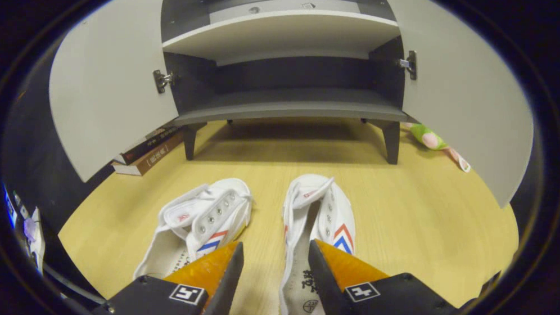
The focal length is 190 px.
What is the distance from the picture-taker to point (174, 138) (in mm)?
480

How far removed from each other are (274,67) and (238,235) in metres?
0.51

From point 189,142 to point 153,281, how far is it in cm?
37.3

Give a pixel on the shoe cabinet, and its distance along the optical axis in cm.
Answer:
[291,108], 27.8 cm

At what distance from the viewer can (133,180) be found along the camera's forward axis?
1.123 feet

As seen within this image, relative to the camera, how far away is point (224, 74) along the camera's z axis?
20.29 inches

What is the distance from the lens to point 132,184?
0.33 m

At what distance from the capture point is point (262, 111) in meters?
0.28

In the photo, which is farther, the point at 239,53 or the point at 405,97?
the point at 239,53

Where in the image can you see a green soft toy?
[429, 136]

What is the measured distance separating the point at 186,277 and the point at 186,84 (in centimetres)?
44.1

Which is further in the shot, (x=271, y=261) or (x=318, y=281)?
(x=271, y=261)

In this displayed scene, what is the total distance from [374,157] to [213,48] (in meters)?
0.48

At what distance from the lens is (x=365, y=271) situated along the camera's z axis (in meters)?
0.08

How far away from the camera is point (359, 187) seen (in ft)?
0.91

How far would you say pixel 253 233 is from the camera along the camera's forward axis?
0.712 feet

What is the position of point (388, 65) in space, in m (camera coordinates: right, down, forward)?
(0.232, -0.230, 0.283)

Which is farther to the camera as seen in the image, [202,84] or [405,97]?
[202,84]

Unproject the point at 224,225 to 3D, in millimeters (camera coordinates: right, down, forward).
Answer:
(-61, 85, 178)
